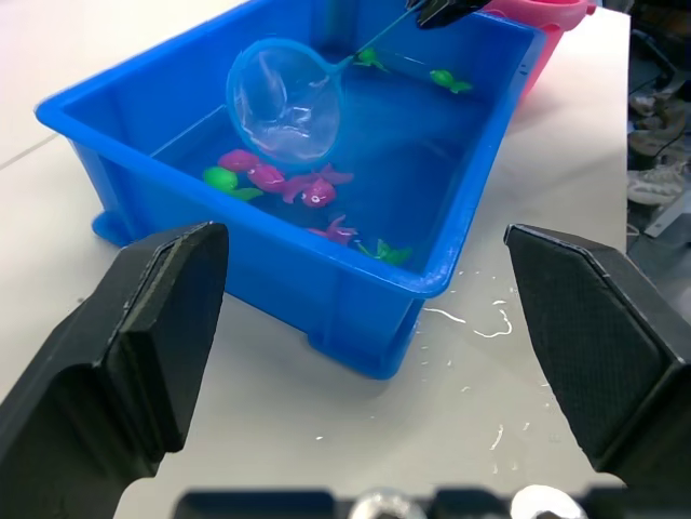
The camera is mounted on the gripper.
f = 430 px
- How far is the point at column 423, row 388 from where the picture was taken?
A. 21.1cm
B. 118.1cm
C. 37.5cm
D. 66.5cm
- A.
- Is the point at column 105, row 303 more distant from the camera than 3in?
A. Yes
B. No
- B.
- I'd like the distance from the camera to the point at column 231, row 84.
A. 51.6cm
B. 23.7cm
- B.
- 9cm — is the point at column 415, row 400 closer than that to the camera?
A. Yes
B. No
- B.
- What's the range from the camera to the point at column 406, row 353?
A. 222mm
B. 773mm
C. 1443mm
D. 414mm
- A.
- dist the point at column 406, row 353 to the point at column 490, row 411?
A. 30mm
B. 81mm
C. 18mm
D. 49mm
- D.
